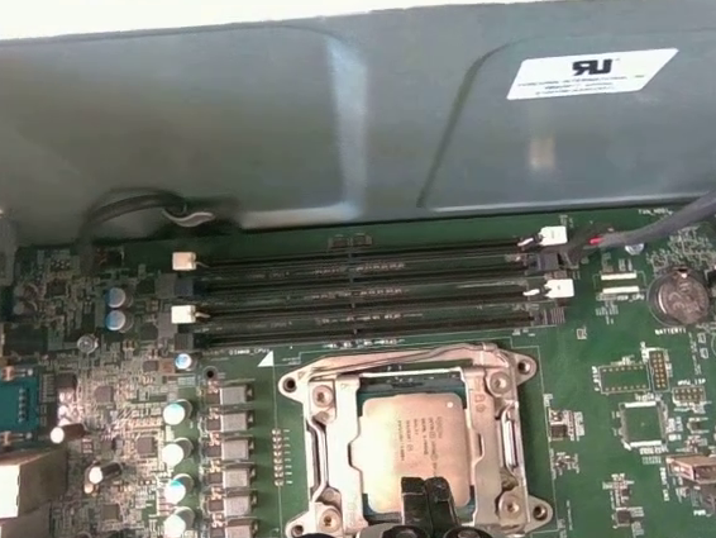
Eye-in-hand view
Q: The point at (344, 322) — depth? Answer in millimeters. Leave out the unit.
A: 204
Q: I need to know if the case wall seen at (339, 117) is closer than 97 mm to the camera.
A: No
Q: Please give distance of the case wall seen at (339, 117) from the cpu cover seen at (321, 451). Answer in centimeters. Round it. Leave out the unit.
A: 13
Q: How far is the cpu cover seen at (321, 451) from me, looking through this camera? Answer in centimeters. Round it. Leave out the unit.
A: 19
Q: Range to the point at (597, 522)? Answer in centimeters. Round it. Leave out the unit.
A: 19
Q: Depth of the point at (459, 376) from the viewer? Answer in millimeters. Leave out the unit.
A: 199
